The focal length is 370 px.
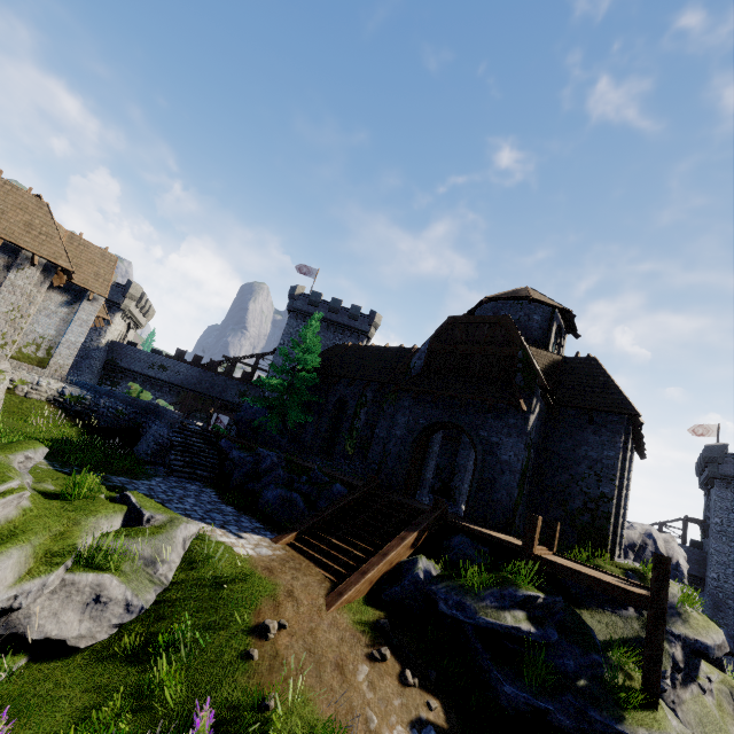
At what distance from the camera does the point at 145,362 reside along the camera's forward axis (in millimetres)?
42219

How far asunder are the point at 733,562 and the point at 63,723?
4904cm

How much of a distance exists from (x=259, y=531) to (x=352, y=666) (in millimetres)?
5338

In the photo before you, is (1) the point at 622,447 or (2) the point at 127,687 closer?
(2) the point at 127,687

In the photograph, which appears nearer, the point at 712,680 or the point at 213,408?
the point at 712,680

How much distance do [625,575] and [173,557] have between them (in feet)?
46.3

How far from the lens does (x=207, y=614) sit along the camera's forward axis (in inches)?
296

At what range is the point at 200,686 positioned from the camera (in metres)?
6.25

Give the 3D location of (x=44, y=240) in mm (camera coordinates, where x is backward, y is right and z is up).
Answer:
(-19016, -16728, 6566)

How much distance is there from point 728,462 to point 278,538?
1792 inches

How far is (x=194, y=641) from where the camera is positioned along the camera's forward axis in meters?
6.94

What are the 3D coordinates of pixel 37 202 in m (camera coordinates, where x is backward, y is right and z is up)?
(-19.62, -17.63, 8.80)

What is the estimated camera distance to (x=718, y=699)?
440 inches

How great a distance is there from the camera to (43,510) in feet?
23.9

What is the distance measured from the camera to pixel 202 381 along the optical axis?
142 ft

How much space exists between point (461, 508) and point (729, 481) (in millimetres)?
31737

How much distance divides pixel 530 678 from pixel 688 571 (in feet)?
142

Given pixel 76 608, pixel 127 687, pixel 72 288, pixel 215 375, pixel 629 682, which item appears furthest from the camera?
pixel 215 375

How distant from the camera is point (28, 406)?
1906 centimetres

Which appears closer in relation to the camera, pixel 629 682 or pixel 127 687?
pixel 127 687

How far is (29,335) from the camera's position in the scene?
21.0m

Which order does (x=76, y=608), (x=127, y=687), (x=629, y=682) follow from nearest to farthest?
(x=127, y=687) → (x=76, y=608) → (x=629, y=682)

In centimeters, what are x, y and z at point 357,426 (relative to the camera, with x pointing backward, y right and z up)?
(-2297, -61, -370)
